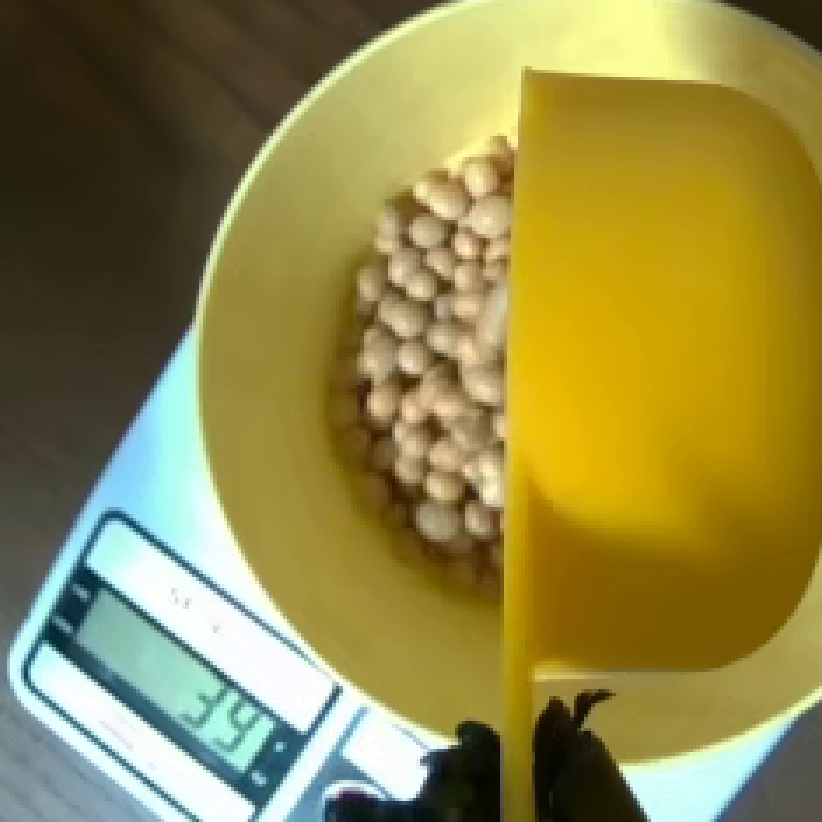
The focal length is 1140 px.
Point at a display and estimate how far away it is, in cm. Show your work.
Pixel: (120, 638)
Endpoints: (89, 611), (261, 749)
Apparent size = sqrt((261 - 89)^2 + (749 - 611)^2) = 221 px
Physical size ≈ 5.2 cm
Distance from the camera = focal length * physical size / apparent size = 1140 * 5.2 / 221 = 26.8 cm
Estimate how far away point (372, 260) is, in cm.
20.6
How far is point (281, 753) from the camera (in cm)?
25.7
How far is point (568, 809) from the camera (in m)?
0.078
